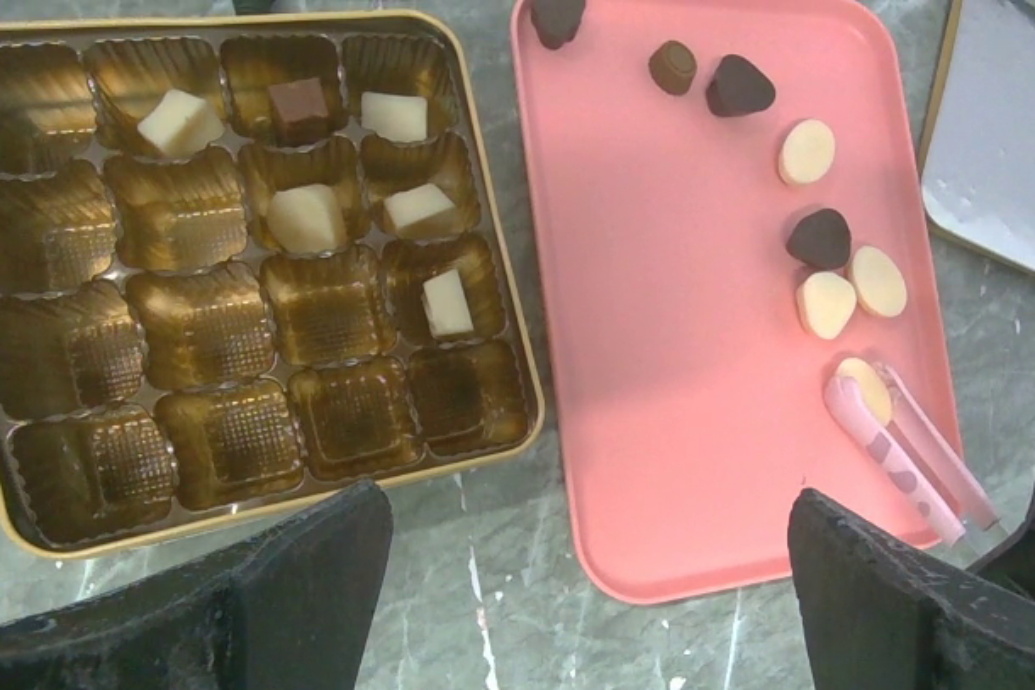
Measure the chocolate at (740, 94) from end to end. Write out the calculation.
Physical size ~ 3.0 cm
Endpoints: (740, 56), (740, 116)
Apparent size = 116 - 56 = 60 px
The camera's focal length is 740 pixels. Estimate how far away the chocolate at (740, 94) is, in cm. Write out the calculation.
Depth = focal length * physical size / apparent size = 740 * 3.0 / 60 = 37.0 cm
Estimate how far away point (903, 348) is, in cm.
40.5
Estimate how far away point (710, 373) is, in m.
0.369
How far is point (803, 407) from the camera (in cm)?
38.4
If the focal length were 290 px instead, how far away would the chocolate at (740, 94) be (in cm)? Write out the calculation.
Depth = focal length * physical size / apparent size = 290 * 3.0 / 60 = 14.5 cm
